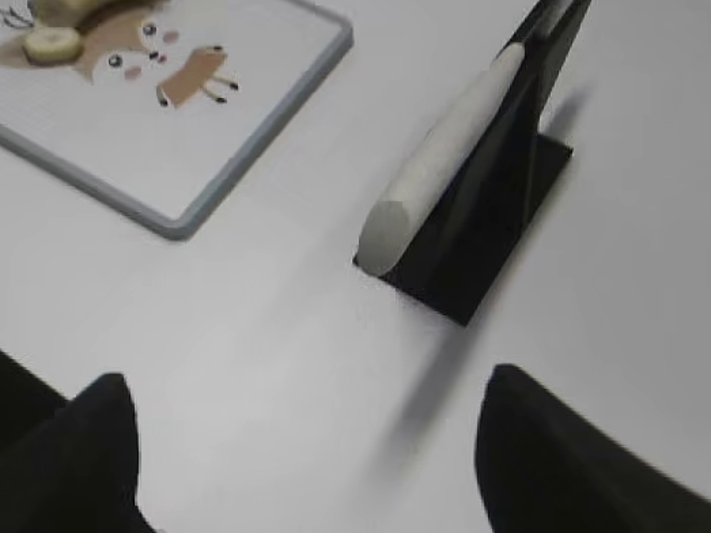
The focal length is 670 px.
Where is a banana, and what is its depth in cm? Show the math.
Location: (50, 45)
Opposite edges: (53, 27), (53, 64)
Size in pixels = 64 - 27 = 37 px
Physical size: about 2.7 cm
Depth = focal length * physical size / size in pixels = 670 * 2.7 / 37 = 48.9 cm
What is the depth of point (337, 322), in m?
0.389
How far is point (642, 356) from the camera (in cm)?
38.4
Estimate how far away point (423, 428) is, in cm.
36.0
